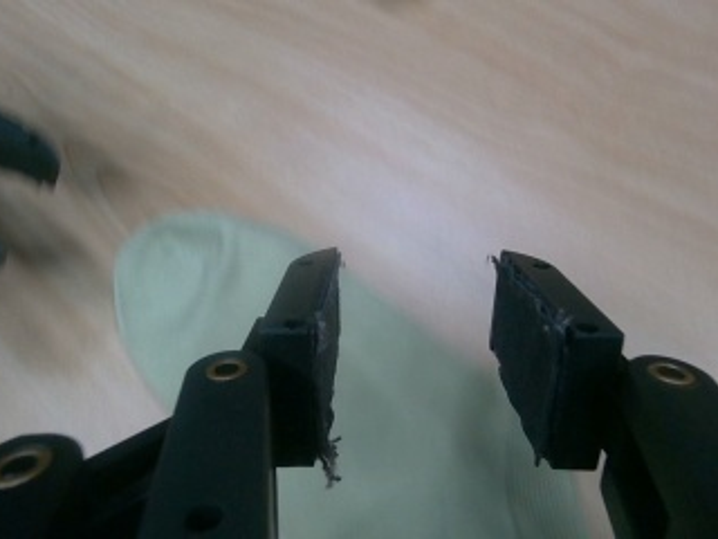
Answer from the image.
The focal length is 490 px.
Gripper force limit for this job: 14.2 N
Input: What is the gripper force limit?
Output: The gripper force limit is 14.2 N.
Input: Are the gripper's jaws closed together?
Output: No, the jaws are apart.
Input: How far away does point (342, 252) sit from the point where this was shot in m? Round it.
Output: 0.19 m.
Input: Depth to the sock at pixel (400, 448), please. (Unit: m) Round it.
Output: 0.15 m.
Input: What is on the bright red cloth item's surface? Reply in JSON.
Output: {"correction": "The cloth item is pale green, not bright red", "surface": "No pattern is plainly visible on it"}
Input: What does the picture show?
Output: A black two-jawed gripper is open above a pale green fabric item, which looks like a sock, on a light wood-grain surface.
